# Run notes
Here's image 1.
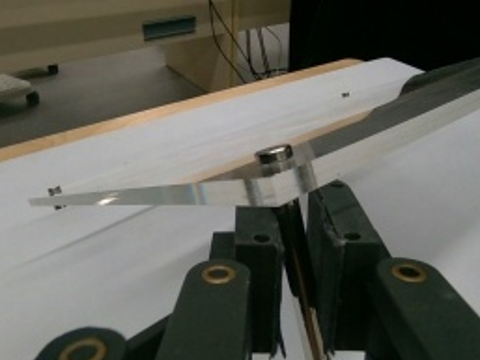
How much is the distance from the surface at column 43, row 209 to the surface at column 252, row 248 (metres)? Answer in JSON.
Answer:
{"value_m": 0.293}
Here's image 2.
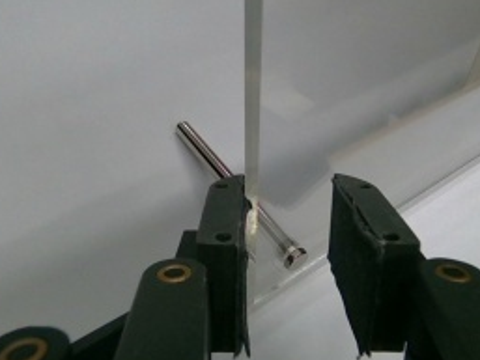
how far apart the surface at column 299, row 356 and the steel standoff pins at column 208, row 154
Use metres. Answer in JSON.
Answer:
{"value_m": 0.076}
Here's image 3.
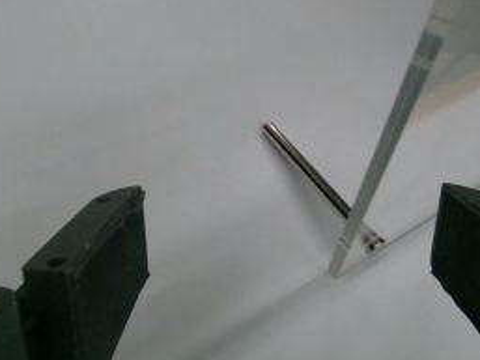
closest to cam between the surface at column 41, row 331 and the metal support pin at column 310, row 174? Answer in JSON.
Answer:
{"value": "surface at column 41, row 331"}
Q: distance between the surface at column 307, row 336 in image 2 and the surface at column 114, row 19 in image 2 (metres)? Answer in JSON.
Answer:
{"value_m": 0.149}
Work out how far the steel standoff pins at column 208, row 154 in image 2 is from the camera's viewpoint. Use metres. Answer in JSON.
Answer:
{"value_m": 0.150}
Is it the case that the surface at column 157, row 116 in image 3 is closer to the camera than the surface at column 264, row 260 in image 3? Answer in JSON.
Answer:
{"value": false}
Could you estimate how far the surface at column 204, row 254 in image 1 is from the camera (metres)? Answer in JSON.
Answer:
{"value_m": 0.292}
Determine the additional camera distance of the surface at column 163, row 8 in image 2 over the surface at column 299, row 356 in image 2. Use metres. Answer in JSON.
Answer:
{"value_m": 0.060}
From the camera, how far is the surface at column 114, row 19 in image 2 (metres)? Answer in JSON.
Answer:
{"value_m": 0.176}
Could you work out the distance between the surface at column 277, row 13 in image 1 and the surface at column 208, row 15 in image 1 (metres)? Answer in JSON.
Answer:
{"value_m": 0.301}
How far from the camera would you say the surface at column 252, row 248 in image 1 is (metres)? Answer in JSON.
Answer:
{"value_m": 0.078}
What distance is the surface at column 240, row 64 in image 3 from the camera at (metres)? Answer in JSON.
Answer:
{"value_m": 0.198}
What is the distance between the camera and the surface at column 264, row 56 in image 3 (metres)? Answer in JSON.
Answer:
{"value_m": 0.203}
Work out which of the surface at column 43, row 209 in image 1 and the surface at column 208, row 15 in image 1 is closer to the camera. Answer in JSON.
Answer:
{"value": "surface at column 43, row 209 in image 1"}
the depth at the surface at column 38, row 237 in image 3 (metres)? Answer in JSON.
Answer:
{"value_m": 0.142}
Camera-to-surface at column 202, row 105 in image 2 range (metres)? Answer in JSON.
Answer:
{"value_m": 0.164}
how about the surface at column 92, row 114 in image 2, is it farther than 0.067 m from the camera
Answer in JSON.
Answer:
{"value": true}
